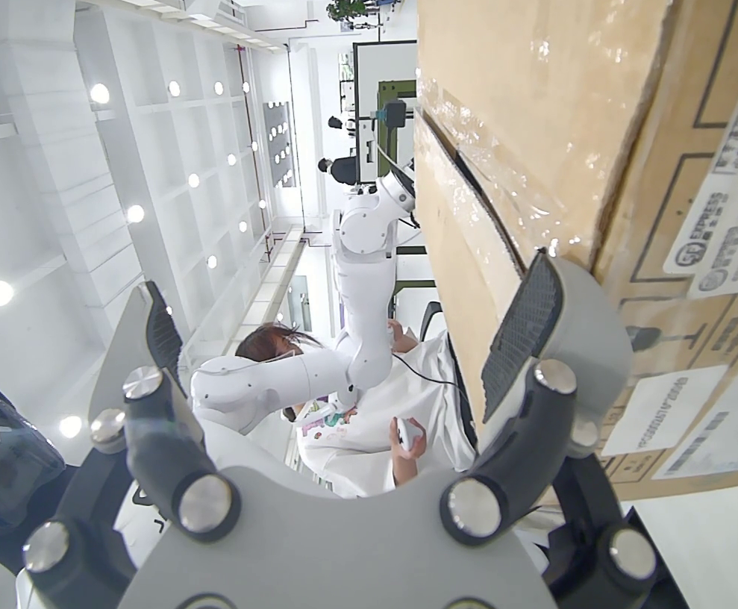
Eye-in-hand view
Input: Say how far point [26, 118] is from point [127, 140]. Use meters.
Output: Just about 1.291 m.
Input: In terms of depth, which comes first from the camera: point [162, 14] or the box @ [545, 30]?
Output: Pretty sure it's the box @ [545, 30].
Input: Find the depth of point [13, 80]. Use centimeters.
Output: It's roughly 309.0 cm from the lens.
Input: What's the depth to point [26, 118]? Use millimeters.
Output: Maybe 3276 mm.
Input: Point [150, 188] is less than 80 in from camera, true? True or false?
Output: False.
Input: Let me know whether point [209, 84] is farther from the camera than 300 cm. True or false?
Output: True.
